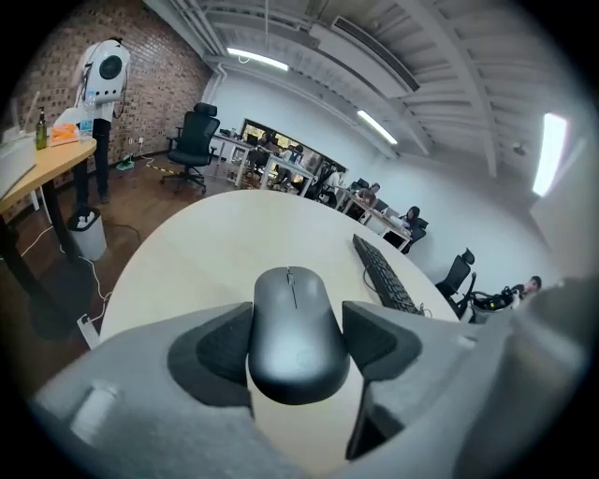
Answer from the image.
(1) Distance of the keyboard near (384,276) from the lens? Report lengths in meters.
Solution: 0.29 metres
(2) Judging by depth only, is the surface at (260,152) nearer to the viewer than the surface at (314,189)? Yes or no?
Solution: no
(3) distance from camera to the surface at (259,172)? Report lengths in meters.
Solution: 3.66 metres
(4) The surface at (323,211) is it farther from camera than the surface at (342,125)? Yes or no?
Solution: no
(5) Find the distance between the surface at (409,207) and the camera. Report lengths in meters.
Solution: 2.92 metres
